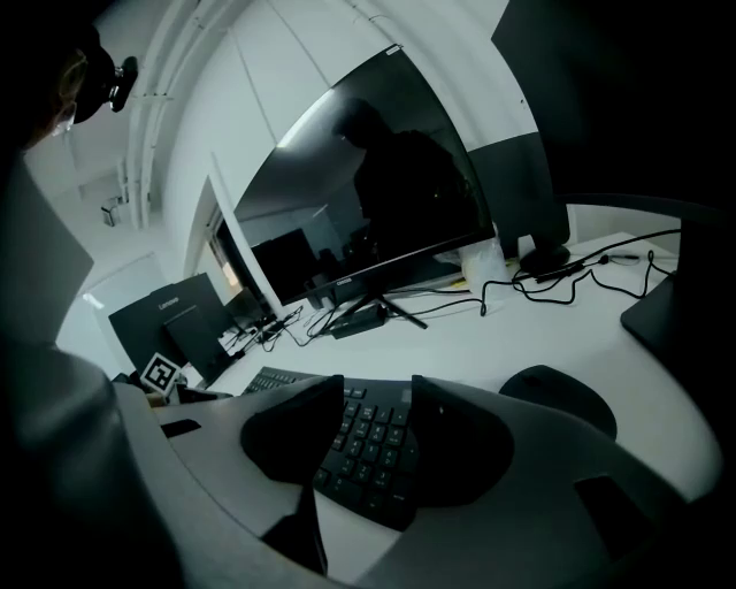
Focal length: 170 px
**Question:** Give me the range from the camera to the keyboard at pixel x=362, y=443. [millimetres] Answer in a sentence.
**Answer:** The distance between the lens and the keyboard at pixel x=362, y=443 is 140 mm.

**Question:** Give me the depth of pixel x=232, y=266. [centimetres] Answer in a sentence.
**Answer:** Pixel x=232, y=266 appears at a camera distance of 138.1 cm.

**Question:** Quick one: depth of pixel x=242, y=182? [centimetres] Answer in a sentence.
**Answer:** In this image, the depth of pixel x=242, y=182 is roughly 66.9 cm.

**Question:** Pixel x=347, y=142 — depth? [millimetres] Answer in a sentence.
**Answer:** The estimated depth of pixel x=347, y=142 from the camera is 246 mm.

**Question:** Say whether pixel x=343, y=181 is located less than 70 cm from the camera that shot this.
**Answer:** Yes.

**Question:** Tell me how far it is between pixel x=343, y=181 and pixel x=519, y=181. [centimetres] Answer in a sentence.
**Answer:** The distance of pixel x=343, y=181 from pixel x=519, y=181 is about 34.3 cm.

